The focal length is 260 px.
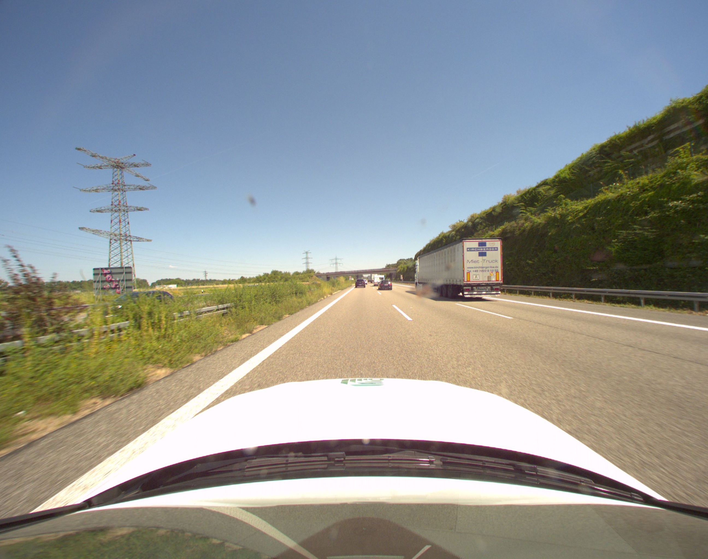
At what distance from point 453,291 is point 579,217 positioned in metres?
11.5

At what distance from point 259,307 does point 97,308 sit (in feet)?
18.9

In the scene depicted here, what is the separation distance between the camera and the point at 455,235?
64.4 metres

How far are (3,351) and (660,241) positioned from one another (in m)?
24.0

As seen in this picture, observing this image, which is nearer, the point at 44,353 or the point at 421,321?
the point at 44,353

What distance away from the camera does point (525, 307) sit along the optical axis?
12992mm

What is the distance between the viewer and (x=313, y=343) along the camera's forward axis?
20.8ft

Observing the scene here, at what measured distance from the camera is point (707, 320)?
27.3 feet

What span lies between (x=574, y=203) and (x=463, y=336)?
890 inches

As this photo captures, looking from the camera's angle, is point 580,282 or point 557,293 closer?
point 580,282

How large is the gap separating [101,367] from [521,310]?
13583 mm

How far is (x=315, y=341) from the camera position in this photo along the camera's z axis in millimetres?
6532

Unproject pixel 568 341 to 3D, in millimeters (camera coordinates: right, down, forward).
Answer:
(4743, 1429, 6013)

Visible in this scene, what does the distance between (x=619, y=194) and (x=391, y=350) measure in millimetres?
21080

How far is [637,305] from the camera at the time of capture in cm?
1370

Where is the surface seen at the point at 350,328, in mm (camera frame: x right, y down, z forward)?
(-274, 1550, 8228)

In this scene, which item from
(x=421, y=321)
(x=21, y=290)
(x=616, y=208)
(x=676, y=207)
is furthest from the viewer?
(x=616, y=208)

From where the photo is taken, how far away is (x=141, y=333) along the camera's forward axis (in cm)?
532

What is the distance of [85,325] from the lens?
15.5 ft

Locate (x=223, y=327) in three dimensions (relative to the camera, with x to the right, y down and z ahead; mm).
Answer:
(-4005, 1434, 7803)

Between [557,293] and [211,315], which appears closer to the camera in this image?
[211,315]

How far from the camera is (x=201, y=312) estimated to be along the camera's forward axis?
790 cm

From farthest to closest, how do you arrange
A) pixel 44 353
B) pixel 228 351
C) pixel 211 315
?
pixel 211 315 → pixel 228 351 → pixel 44 353
